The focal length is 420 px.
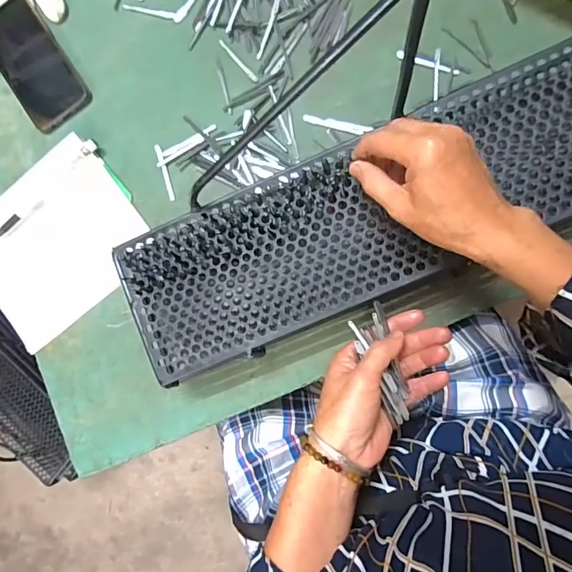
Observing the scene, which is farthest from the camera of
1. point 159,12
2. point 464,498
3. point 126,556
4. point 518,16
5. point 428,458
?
point 126,556

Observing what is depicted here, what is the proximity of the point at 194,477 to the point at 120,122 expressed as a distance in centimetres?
89.3

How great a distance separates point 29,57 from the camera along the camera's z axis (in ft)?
1.736

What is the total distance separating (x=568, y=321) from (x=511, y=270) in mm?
51

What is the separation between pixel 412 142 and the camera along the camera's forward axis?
0.295 metres

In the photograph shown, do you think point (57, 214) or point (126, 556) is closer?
point (57, 214)

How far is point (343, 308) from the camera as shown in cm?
37.7

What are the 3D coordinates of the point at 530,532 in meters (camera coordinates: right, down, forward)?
(0.136, 0.136, 0.229)

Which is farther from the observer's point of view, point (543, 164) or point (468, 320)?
point (468, 320)

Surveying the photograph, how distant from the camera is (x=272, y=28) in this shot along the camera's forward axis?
49.0 cm

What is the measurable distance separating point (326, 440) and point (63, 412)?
32.9 cm

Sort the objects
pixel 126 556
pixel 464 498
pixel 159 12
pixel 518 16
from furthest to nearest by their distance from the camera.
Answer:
pixel 126 556 > pixel 159 12 > pixel 518 16 > pixel 464 498

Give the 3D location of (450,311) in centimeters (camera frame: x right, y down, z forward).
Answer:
(16.7, 2.7, 43.0)

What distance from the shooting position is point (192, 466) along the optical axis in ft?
3.530

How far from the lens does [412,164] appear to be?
292 mm

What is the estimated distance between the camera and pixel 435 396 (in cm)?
43.9

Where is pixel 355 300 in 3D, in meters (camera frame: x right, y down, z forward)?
(0.062, 0.013, 0.376)

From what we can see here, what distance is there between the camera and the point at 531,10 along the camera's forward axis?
447mm

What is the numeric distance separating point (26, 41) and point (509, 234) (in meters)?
0.586

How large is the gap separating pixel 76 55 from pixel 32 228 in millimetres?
216

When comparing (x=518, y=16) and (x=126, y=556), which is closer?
(x=518, y=16)

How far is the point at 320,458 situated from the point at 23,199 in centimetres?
44.3

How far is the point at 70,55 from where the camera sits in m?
0.525
